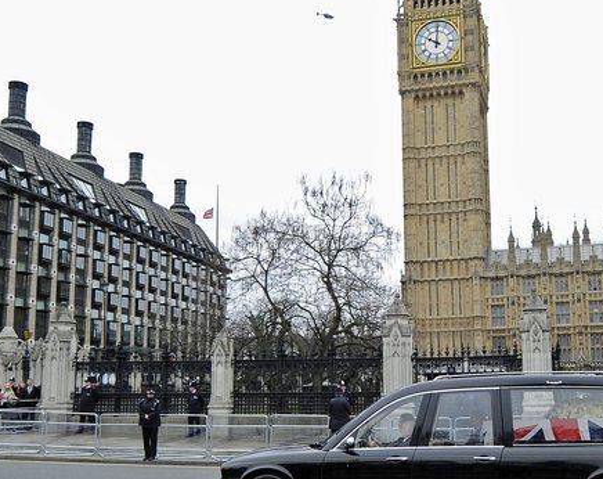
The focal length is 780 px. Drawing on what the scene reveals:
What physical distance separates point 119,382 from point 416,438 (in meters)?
18.0

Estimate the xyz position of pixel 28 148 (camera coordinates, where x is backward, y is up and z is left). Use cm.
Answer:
(-7738, 863, 2667)

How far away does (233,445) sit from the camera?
19068 mm

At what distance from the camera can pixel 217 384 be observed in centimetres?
2444

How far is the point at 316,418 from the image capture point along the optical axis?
19.4m

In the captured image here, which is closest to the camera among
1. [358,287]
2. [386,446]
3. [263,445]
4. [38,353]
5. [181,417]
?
[386,446]

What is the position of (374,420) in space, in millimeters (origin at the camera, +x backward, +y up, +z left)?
(-8927, -2101, -835)

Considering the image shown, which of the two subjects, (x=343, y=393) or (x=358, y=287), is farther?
(x=358, y=287)

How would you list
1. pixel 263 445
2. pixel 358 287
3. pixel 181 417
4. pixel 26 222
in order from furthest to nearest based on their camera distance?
pixel 26 222 → pixel 358 287 → pixel 181 417 → pixel 263 445

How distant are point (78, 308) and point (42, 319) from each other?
17.0ft

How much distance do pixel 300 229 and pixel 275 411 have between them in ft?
47.9

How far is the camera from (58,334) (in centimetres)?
2516

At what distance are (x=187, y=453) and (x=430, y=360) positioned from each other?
1094cm

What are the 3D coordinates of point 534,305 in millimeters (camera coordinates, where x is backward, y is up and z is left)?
(-24086, -2076, -7172)

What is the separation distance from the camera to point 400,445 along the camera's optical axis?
8829 millimetres

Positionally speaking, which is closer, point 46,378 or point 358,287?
point 46,378

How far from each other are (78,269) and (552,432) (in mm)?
70980

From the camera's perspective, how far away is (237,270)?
38.7m

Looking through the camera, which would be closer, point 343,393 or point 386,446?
point 386,446

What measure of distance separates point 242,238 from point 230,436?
66.0ft

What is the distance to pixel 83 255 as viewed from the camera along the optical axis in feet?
252

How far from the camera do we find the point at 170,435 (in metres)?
22.6

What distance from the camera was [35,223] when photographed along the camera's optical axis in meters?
69.4
